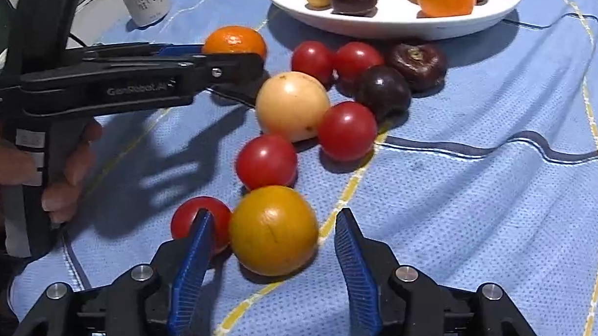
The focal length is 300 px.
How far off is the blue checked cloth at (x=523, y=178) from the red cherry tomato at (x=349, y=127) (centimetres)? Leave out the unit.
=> 9.3
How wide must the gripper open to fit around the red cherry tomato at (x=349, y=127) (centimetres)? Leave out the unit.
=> 2.8
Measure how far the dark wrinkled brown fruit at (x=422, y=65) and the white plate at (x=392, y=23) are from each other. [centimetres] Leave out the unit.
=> 3.3
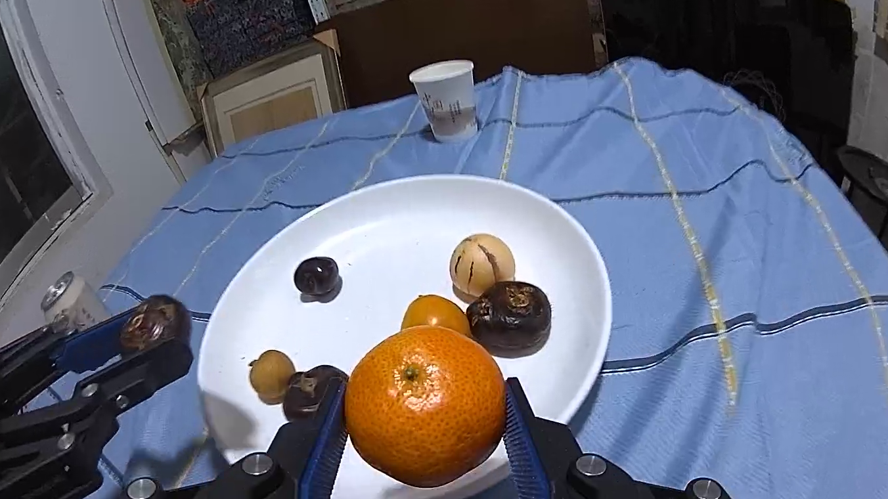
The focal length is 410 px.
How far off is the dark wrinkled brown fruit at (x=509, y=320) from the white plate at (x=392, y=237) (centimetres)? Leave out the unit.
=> 14.0
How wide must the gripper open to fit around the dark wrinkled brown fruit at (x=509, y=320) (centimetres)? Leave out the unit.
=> 4.5
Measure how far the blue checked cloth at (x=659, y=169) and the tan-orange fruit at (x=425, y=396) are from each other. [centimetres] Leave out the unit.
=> 33.7
